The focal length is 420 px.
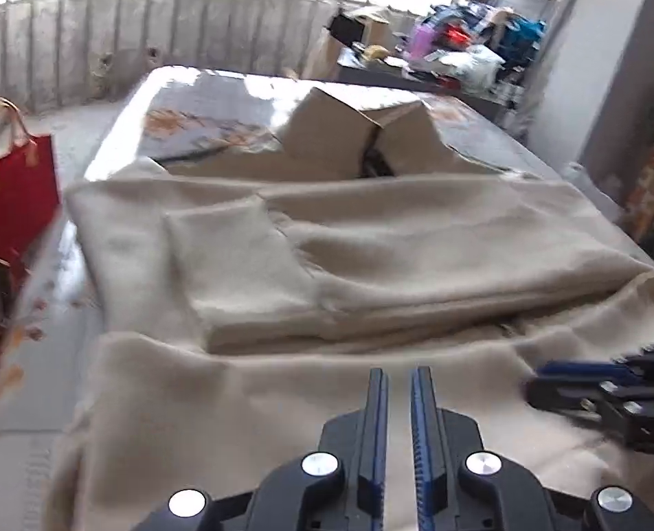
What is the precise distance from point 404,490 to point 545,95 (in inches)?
71.26

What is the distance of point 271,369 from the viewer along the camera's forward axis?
18.0cm

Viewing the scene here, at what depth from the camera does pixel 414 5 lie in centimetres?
218.7

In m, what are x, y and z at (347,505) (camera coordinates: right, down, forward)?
(0.003, 0.045, 0.070)

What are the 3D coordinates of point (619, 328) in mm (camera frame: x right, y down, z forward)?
(217, 47, 259)

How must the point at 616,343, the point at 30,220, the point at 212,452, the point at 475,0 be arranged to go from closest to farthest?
the point at 212,452 → the point at 616,343 → the point at 30,220 → the point at 475,0

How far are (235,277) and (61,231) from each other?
0.510 ft

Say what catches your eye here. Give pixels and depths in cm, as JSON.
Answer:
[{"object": "bed", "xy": [200, 93], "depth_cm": 53.9}]

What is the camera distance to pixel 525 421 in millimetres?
190

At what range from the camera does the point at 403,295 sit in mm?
229

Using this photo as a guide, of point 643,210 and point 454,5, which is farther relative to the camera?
point 454,5

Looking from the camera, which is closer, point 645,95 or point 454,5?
point 645,95

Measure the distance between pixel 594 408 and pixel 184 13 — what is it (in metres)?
2.253

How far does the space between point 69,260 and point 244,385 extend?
16.0 cm

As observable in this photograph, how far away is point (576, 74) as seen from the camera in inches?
53.35

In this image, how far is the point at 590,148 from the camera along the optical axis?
1.403m

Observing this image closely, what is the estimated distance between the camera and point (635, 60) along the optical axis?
3.901 feet

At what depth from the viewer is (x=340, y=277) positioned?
23.9 centimetres
